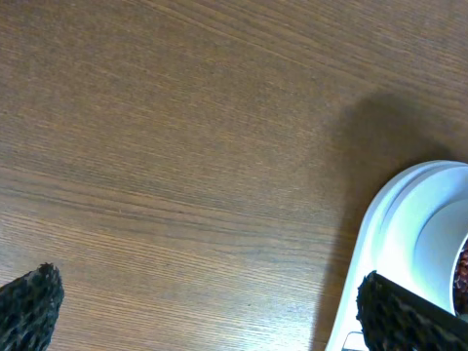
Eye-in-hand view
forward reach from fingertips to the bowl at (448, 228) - 11.9 centimeters.
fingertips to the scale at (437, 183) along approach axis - 15.4 centimeters.
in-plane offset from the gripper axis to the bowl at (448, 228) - 17.0 centimeters right / 6.3 centimeters down.
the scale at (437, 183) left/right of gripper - Right.
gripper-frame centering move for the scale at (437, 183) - 17.8 centimeters right / 4.5 centimeters down.
